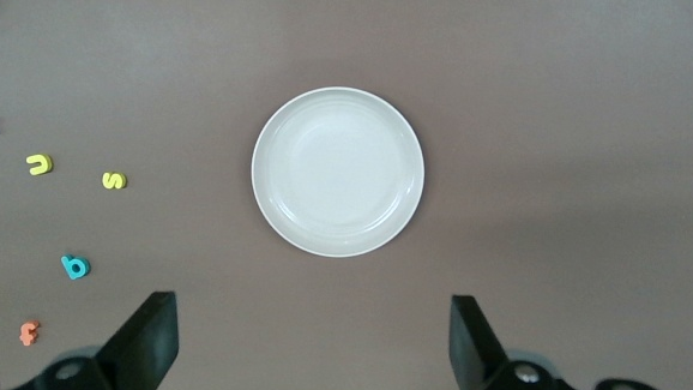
The distance separating the beige plate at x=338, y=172 from the fingertips is 39 centimeters.
